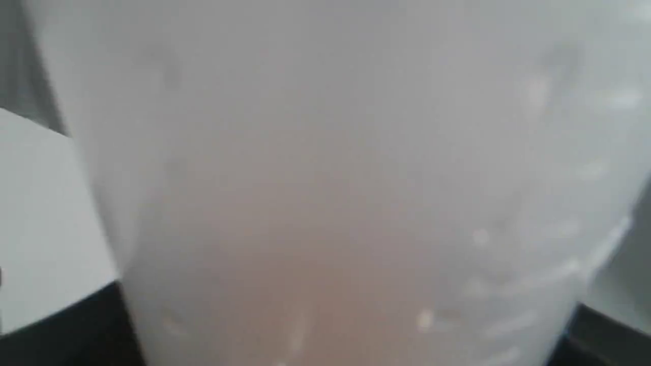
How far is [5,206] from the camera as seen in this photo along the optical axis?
1.735 feet

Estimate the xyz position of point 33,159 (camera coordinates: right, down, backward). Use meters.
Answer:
(-0.392, -0.016, -0.614)

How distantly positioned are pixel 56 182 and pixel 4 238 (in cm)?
11.2

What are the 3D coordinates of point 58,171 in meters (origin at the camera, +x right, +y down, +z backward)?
(-0.353, -0.001, -0.605)

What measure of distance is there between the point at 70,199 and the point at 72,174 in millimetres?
57

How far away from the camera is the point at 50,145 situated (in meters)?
0.649

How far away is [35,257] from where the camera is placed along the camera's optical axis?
0.475 metres

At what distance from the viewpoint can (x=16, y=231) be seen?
1.646 feet

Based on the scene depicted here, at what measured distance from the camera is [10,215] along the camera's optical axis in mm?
519

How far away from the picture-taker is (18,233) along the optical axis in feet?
1.633

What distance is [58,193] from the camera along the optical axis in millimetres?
568

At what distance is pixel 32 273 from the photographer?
458 mm

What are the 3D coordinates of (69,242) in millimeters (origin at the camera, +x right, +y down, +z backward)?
(-282, 78, -505)

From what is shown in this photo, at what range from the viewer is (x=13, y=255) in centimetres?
47.1
